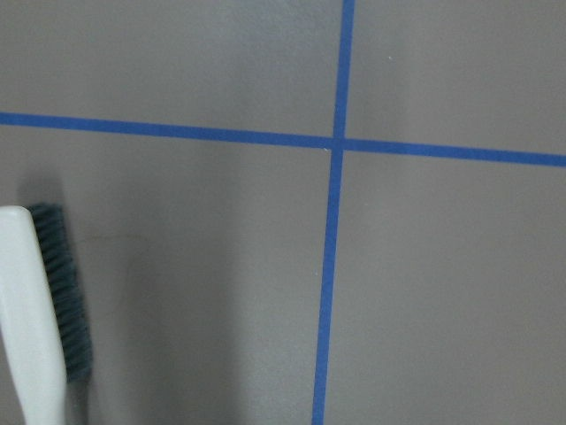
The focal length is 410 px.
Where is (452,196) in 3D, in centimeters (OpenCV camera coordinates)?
(14.4, -1.3, 34.8)

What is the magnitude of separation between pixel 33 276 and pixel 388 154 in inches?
11.41

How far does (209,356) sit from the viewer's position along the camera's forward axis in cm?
34.7

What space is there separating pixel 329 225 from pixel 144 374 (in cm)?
20.2

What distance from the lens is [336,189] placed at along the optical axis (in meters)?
0.346

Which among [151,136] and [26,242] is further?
[151,136]

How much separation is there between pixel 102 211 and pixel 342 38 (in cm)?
24.8

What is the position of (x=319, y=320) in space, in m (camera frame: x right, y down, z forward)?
(0.031, 0.093, 0.348)

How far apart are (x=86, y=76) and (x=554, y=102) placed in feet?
1.302

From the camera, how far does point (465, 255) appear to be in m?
0.350

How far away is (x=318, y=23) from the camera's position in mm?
341

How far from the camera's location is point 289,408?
13.76 inches

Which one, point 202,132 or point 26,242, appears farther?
point 202,132

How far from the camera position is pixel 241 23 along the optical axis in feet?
1.115

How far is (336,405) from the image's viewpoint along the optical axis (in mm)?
351

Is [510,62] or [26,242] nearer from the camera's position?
[26,242]

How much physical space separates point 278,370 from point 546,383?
0.235 metres

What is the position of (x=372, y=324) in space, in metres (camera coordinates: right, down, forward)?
(0.077, 0.097, 0.349)

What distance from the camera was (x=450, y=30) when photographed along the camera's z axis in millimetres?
344

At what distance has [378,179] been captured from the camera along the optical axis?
0.346m
